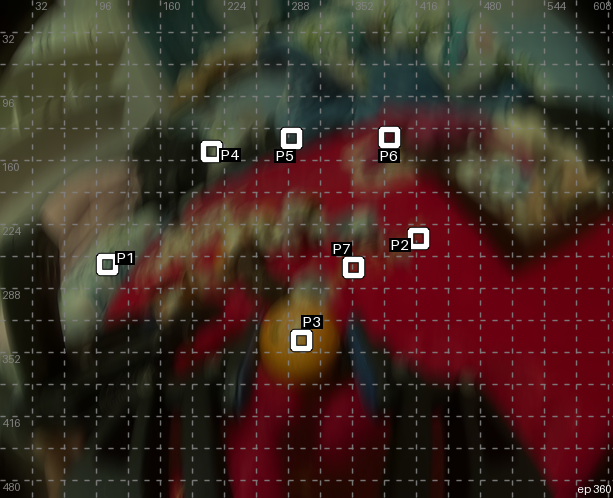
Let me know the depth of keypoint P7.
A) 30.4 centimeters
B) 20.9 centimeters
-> B
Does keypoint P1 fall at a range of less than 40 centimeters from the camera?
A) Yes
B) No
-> B
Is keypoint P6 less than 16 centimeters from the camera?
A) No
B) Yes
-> A
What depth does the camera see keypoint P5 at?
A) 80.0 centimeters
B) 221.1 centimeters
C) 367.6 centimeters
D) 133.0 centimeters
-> A
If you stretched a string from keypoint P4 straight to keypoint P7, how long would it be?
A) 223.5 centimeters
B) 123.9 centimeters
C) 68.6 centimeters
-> B
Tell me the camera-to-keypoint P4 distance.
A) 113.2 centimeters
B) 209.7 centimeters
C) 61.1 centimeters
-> A
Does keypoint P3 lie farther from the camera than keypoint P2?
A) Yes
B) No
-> B
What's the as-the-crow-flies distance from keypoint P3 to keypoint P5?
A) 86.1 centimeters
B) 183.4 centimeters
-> A
